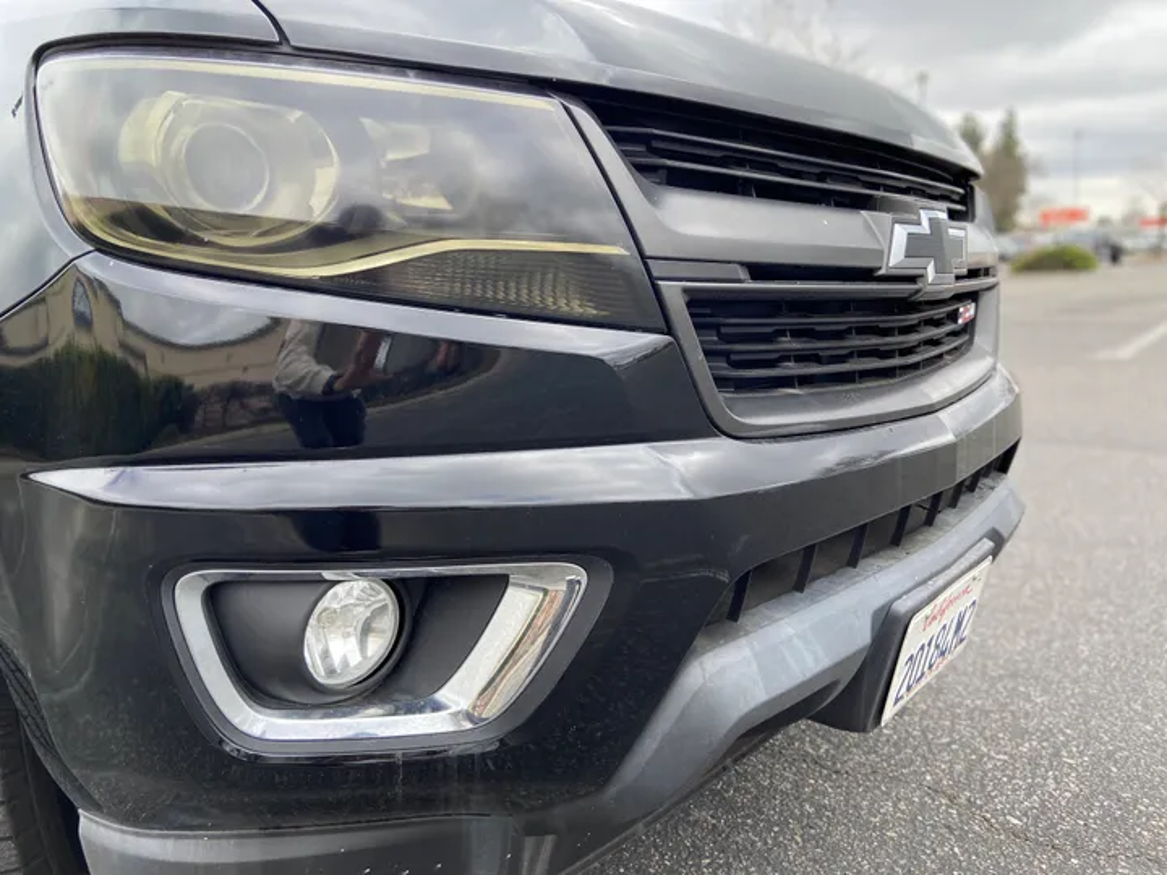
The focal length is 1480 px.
The upper grille located at [773, 159] has a depth from the camera of 1.8 metres.
The license plate located at [934, 639] and the upper grille located at [773, 159] are 0.7 metres apart.
The point at [671, 164] lies at a distance from the front bumper located at [491, 509] of about 0.5 metres.
Seen from the camera, the front bumper located at [491, 509] lies at a depth of 1.5 metres.
From the lens, the license plate located at [934, 639] is about 2.0 metres away.
The vector from the point at [456, 357] to the point at [136, 203] has a length of 0.4 metres.
In camera coordinates, the point at [501, 355] has a depth of 1.5 metres.
